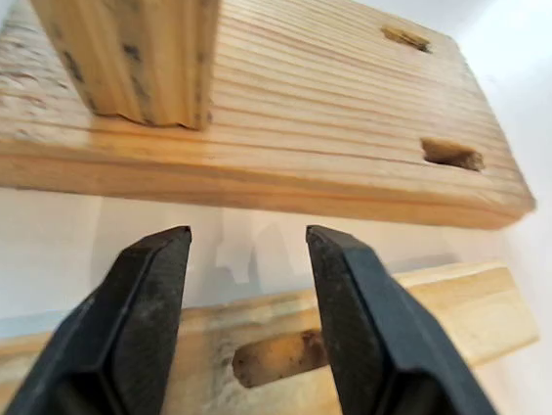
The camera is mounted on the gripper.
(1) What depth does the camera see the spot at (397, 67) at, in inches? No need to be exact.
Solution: Roughly 7 in from the viewpoint.
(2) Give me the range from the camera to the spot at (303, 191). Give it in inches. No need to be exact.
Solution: 5 in, roughly.
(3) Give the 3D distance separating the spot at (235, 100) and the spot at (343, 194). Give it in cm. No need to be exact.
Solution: Best guess: 6 cm.
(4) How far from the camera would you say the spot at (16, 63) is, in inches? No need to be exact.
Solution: It's 4 in away.
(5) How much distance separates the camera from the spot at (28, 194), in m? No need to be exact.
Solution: Roughly 0.11 m.
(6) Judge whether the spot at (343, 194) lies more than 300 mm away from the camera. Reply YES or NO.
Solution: NO
